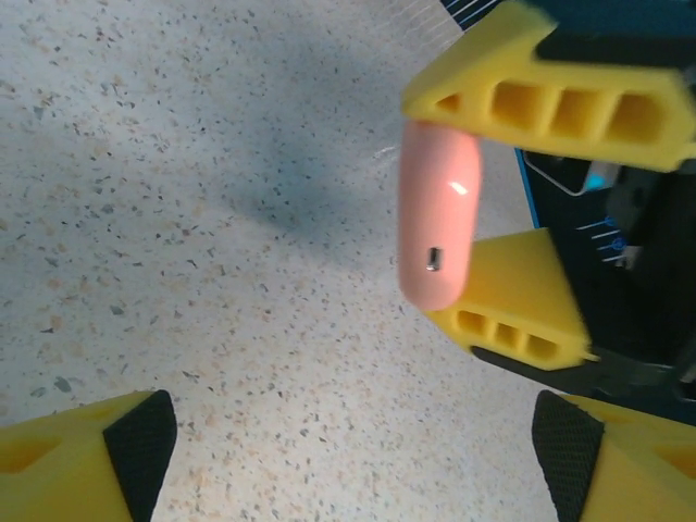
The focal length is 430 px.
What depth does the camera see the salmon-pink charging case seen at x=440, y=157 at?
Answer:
10.2 cm
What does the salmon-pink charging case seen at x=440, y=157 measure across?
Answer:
2.0 cm
